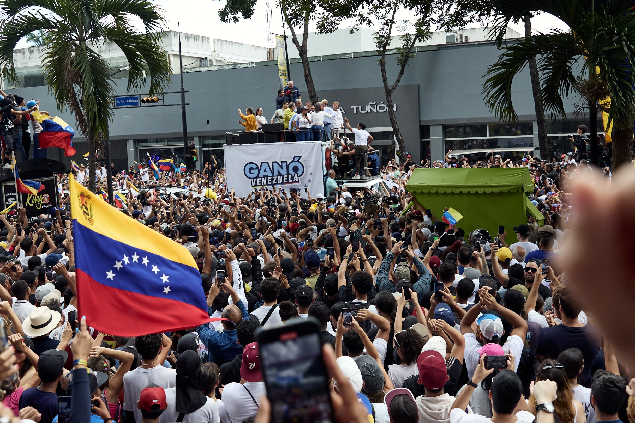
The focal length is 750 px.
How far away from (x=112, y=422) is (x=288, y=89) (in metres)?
20.6

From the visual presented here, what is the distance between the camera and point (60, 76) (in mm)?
16718

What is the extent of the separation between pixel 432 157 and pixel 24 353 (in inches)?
1451

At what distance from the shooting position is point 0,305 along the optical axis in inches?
261

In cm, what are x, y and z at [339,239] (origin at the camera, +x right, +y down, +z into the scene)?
(40, 51, 1341)

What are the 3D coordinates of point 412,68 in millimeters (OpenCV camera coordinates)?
(5090, -7655, 40699)

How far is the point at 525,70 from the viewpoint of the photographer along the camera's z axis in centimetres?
3845

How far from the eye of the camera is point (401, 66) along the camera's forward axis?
38.3m

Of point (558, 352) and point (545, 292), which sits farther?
point (545, 292)

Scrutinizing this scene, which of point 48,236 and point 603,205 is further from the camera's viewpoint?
point 48,236

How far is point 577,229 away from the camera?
31.8 inches

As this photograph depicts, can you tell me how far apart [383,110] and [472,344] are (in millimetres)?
35113

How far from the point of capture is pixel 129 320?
639 centimetres

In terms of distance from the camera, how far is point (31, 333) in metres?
6.44

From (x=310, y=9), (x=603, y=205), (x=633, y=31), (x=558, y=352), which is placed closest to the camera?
(x=603, y=205)

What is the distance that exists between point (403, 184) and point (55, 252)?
40.9ft

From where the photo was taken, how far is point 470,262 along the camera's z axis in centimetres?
1032

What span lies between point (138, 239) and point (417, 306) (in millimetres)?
2796

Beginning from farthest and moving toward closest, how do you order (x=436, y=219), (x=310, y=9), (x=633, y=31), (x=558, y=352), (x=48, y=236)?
(x=310, y=9), (x=436, y=219), (x=48, y=236), (x=633, y=31), (x=558, y=352)

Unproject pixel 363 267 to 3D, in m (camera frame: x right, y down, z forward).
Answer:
(0.62, 0.77, 10.21)

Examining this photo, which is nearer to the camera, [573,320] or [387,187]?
[573,320]

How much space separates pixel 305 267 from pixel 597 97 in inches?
207

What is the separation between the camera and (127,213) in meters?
17.4
